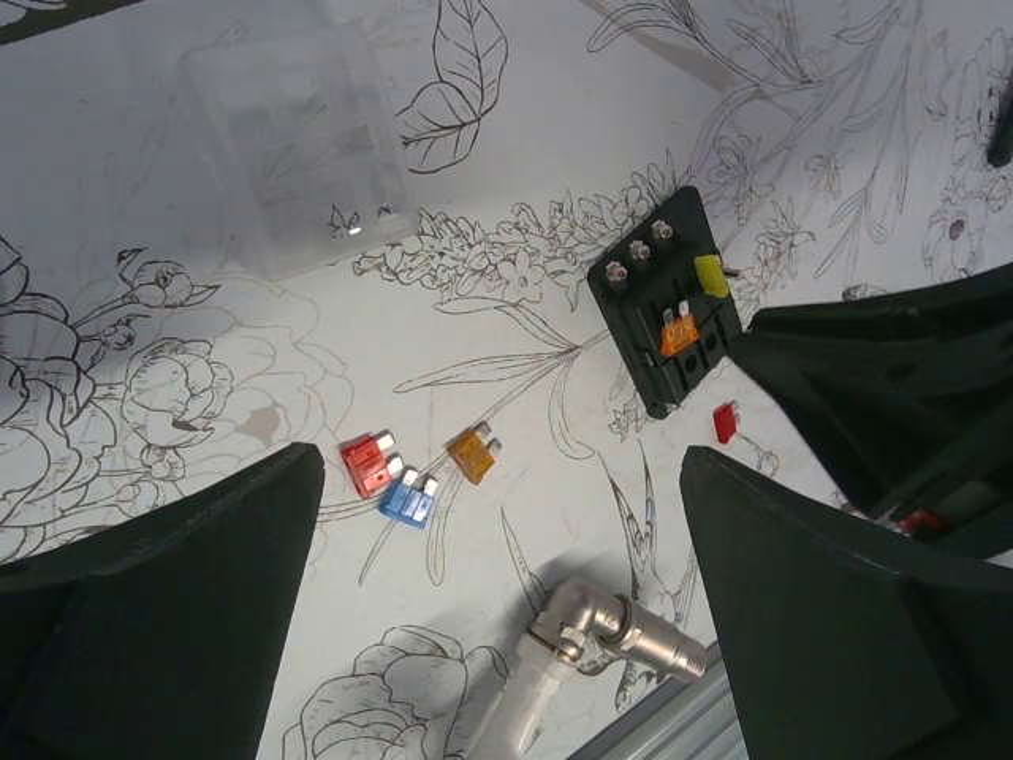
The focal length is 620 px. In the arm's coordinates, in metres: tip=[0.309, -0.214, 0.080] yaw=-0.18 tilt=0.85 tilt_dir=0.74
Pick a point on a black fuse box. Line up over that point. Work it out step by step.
Black fuse box: at (662, 281)
Spot straight below the gripper: (363, 392)
Offset right in the image: about 0.121 m
Offset up in the image: about 0.034 m
Image right, in the arm's axes = (cos(yaw), sin(yaw)) = (cos(-0.18), sin(-0.18)) = (0.984, -0.179)
Image up, in the arm's axes = (-sin(yaw), cos(yaw)) = (0.179, 0.984)
Move = offset right * image right + offset up * image up = 0.121 * (0.984, -0.179) + 0.034 * (0.179, 0.984) = (0.125, 0.012) m
Target = tip + move = (0.309, -0.214) + (0.125, 0.012) = (0.434, -0.202) m
Length of the move = sqrt(0.125^2 + 0.012^2) = 0.126 m
Already lined up (within 0.02 m)? 0.126 >= 0.02, so no
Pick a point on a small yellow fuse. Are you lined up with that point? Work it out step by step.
Small yellow fuse: at (469, 450)
Spot straight below the gripper: (363, 392)
Offset right in the image: about 0.041 m
Offset up in the image: about -0.028 m
Image right, in the arm's axes = (cos(yaw), sin(yaw)) = (cos(-0.18), sin(-0.18)) = (0.984, -0.179)
Image up, in the arm's axes = (-sin(yaw), cos(yaw)) = (0.179, 0.984)
Move = offset right * image right + offset up * image up = 0.041 * (0.984, -0.179) + (-0.028) * (0.179, 0.984) = (0.035, -0.035) m
Target = tip + move = (0.309, -0.214) + (0.035, -0.035) = (0.344, -0.249) m
Length of the move = sqrt(0.035^2 + (-0.035)^2) = 0.049 m
Lined up (within 0.02 m)? 0.049 >= 0.02, so no
